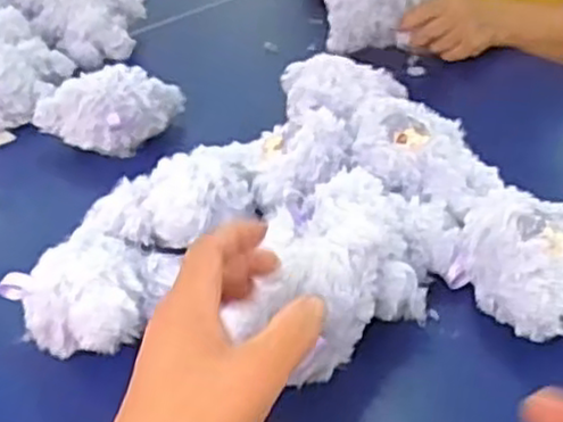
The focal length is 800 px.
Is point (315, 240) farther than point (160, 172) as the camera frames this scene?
No

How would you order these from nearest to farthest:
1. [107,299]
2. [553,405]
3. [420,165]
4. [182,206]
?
[553,405] → [107,299] → [182,206] → [420,165]

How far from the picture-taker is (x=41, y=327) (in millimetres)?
521

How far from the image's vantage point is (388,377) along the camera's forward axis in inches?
20.55

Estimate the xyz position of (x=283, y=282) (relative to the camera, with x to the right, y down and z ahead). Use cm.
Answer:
(0.1, 4.4, 48.8)

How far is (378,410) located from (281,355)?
0.165 meters

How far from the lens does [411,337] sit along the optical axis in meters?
0.540

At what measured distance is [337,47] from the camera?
2.776 ft

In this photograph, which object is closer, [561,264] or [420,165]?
[561,264]

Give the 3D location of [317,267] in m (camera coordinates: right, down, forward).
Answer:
(0.022, 0.035, 0.493)

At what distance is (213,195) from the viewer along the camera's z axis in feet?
1.862

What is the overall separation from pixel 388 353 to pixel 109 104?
34.9cm

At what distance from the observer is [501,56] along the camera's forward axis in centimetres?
87.4

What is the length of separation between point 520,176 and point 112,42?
47.6cm

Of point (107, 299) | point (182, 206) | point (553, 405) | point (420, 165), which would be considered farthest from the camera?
point (420, 165)

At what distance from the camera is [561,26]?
33.96 inches

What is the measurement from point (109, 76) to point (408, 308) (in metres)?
0.363

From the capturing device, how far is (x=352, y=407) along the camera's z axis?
507 mm

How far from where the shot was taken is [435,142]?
0.656 m

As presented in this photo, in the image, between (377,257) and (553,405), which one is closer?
(553,405)

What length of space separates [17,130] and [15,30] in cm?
13.0

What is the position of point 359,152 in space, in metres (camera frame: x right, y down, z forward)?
(0.063, -0.047, 0.646)

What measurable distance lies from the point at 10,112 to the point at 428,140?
1.338 feet
